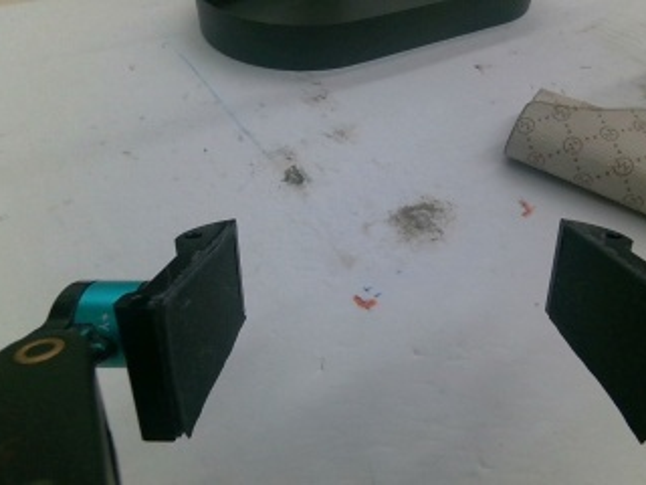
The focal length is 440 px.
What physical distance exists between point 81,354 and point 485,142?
0.765ft

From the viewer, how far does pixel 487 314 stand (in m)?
0.173

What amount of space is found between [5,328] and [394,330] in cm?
14.6

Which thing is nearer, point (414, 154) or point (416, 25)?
point (414, 154)

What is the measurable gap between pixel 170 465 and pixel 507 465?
0.107 m

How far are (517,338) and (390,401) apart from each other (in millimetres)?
58

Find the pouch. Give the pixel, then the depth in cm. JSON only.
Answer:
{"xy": [636, 168], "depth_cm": 19.3}

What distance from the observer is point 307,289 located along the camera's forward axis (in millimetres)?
182

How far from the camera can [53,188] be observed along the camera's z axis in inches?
8.71

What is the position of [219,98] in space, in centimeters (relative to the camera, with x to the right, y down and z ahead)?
(-6.3, -8.8, 27.3)

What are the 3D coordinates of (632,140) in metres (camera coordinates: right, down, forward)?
(0.149, -0.049, 0.199)

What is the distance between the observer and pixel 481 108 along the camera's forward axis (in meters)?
0.268

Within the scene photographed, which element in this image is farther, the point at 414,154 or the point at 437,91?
the point at 437,91

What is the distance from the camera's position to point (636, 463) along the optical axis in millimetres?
136

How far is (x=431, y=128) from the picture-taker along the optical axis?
0.254 meters

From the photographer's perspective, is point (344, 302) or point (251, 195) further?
point (251, 195)

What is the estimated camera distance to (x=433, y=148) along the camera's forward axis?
0.242 meters

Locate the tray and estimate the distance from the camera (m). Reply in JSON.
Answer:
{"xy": [354, 31], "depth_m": 0.281}

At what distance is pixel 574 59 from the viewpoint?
1.029ft
